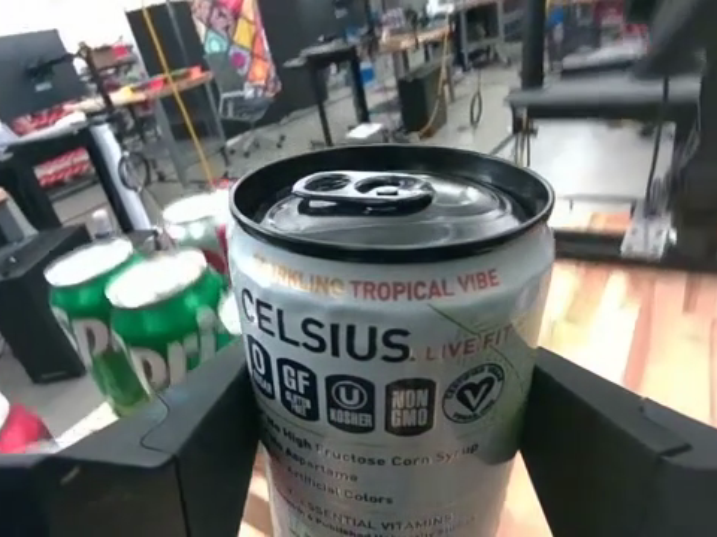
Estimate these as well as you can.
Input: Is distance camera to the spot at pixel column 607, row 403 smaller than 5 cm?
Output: no
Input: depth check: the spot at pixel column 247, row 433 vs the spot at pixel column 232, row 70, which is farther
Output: the spot at pixel column 232, row 70
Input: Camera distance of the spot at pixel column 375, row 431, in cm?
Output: 7.3 cm
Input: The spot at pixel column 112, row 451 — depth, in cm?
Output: 5.7 cm
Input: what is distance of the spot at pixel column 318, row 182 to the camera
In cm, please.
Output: 8.4 cm
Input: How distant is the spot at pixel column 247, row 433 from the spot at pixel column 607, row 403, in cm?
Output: 6.1 cm
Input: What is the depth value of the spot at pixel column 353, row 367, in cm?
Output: 6.9 cm
